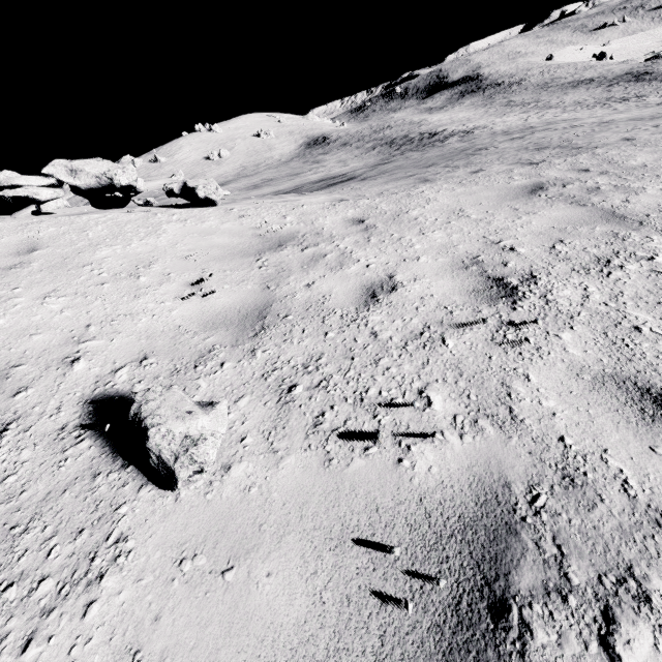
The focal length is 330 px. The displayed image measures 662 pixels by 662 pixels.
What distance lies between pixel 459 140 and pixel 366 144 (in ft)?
129

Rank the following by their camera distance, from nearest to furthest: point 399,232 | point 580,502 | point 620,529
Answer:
point 620,529 < point 580,502 < point 399,232

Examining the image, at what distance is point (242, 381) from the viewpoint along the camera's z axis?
92.5 inches

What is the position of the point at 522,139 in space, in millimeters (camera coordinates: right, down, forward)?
(8075, -8075, 13930)

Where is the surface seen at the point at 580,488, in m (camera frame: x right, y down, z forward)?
(1.06, 0.67, 1.40)

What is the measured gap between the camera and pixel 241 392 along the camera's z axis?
225cm

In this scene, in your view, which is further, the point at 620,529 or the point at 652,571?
the point at 620,529

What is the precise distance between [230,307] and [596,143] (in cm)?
1021

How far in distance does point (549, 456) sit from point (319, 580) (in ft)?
3.81

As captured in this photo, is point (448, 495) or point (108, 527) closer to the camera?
point (448, 495)

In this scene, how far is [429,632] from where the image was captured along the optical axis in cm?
111

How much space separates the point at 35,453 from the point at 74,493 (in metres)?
0.57

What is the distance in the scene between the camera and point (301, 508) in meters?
1.53

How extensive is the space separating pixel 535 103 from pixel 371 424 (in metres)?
83.2

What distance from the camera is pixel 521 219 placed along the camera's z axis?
4.12 metres

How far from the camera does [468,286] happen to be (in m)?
2.95

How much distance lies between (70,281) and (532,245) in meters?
4.91

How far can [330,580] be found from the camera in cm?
127

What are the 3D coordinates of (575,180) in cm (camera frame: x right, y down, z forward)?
(391, -241, 530)

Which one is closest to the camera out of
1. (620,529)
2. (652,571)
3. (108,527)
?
(652,571)

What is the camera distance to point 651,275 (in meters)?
2.65

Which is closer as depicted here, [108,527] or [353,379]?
[108,527]

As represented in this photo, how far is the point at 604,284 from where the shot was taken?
263 cm
